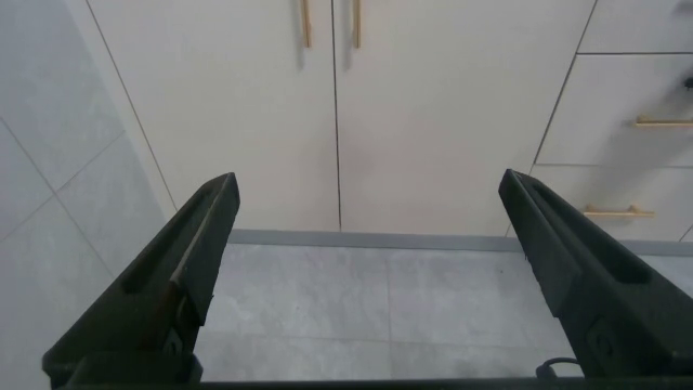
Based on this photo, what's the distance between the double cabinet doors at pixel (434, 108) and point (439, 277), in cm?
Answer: 49.1
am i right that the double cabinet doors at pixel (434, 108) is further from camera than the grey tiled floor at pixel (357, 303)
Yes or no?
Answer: no
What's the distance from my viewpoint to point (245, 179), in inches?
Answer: 32.7
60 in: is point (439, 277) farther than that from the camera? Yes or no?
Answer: no
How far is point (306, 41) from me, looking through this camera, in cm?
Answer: 59.9
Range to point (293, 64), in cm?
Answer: 64.7
